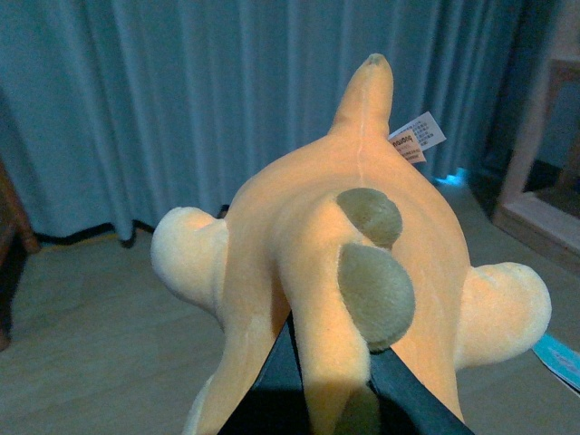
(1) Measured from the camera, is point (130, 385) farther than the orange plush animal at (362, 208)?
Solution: yes
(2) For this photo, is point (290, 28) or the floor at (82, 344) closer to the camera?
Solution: That's the floor at (82, 344).
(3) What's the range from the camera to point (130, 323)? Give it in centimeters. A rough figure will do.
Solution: 82 cm from the camera.
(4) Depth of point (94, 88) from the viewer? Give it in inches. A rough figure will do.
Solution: 34 in or so.
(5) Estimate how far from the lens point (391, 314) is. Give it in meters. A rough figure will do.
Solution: Maybe 0.07 m.
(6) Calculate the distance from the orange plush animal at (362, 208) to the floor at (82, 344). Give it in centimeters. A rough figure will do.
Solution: It comes to 87 cm.
